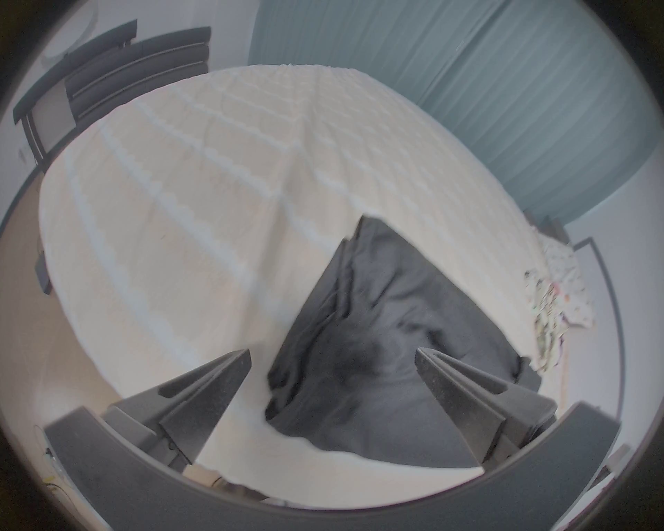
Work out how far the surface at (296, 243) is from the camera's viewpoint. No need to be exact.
approx. 6 in
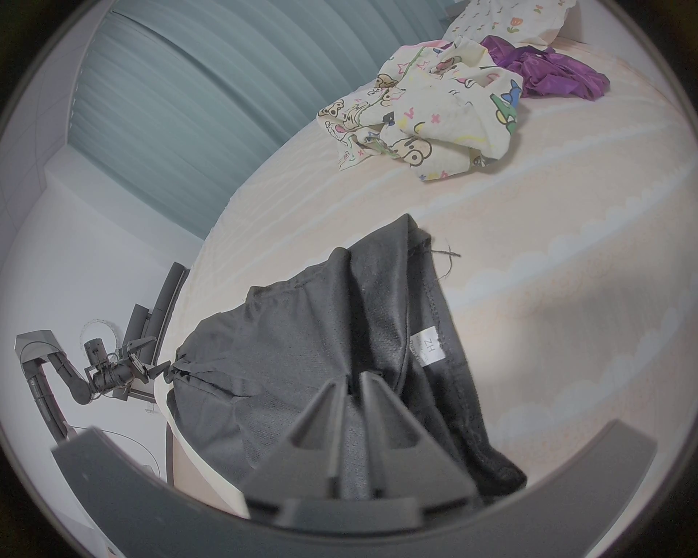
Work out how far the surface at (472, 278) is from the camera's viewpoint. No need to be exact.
approx. 4 in
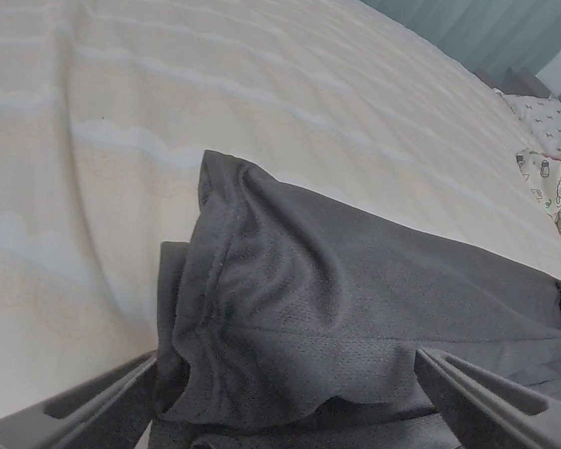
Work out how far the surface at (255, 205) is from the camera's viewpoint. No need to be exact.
approx. 5 in
